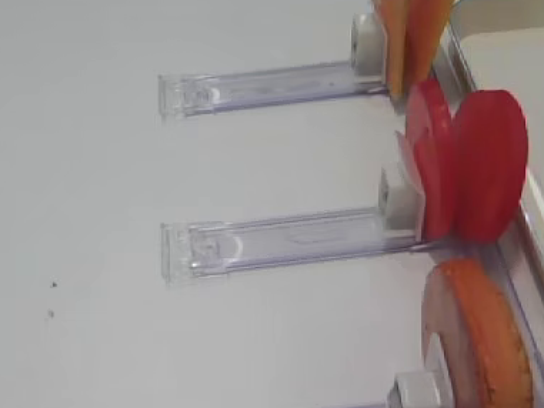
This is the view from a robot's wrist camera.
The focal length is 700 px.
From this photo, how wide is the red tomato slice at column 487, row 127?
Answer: approx. 3.1 cm
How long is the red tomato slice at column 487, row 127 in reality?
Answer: approx. 7.4 cm
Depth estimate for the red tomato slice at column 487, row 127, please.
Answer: approx. 34.2 cm
